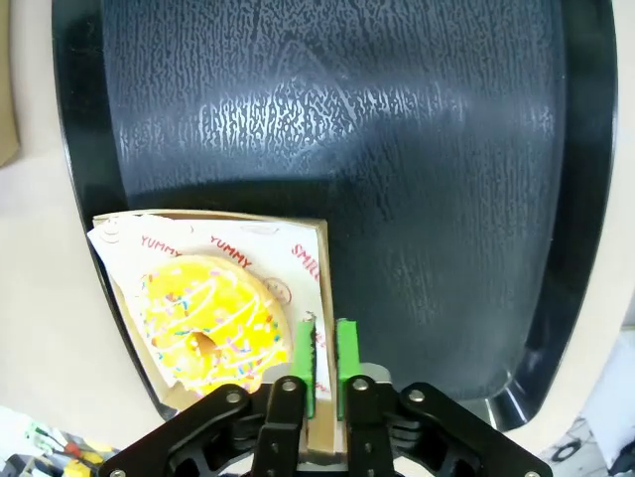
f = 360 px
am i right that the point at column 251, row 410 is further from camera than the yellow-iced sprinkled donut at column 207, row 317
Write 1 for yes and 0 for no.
0
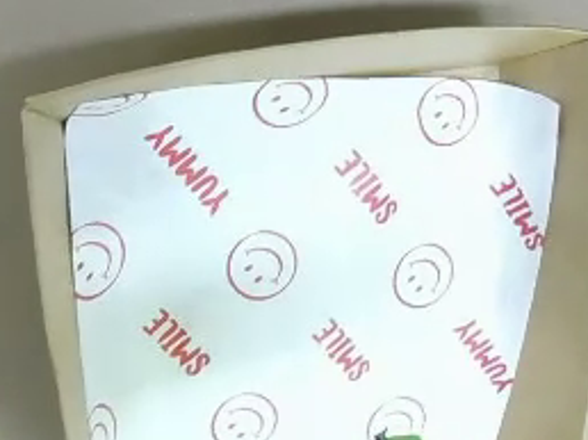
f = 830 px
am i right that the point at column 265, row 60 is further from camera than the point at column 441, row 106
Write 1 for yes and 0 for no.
0
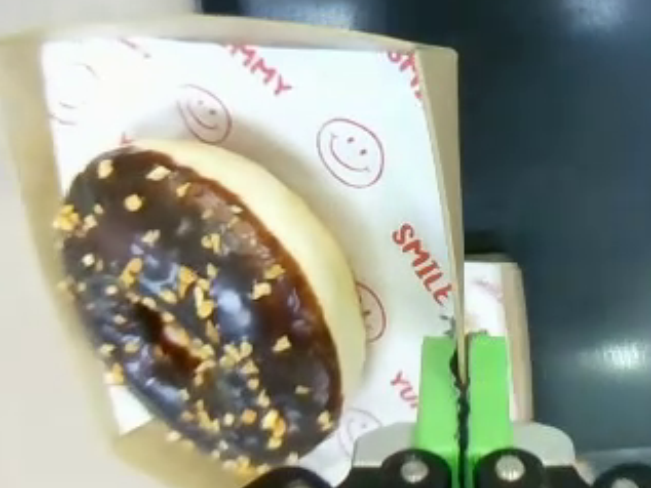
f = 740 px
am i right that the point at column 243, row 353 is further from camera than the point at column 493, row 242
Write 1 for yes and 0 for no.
0
